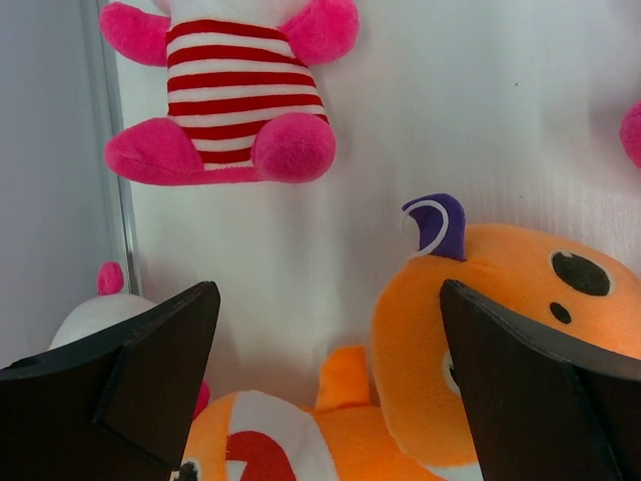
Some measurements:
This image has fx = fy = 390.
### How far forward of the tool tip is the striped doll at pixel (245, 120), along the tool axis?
About 89mm.

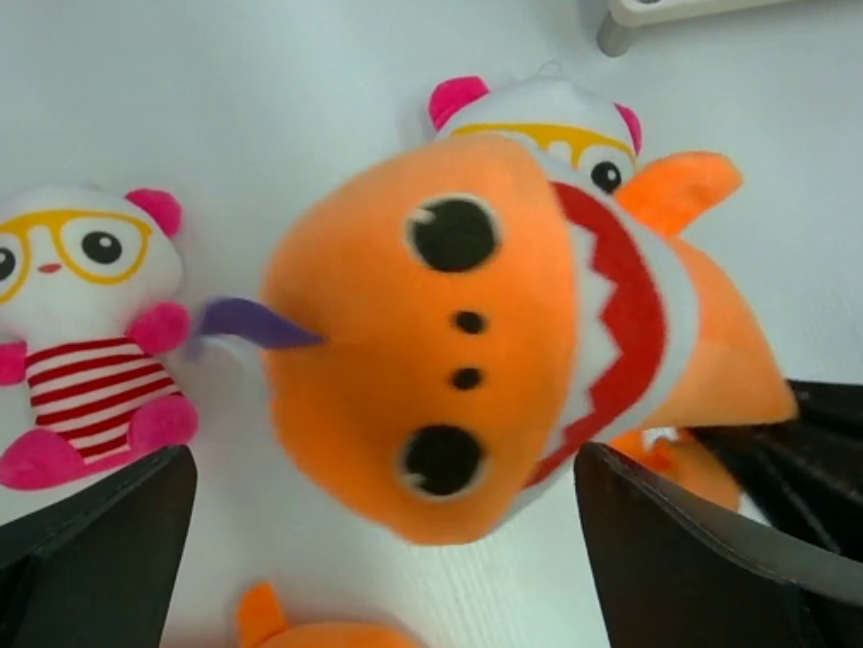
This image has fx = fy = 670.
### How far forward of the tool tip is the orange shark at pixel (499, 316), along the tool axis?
About 25mm.

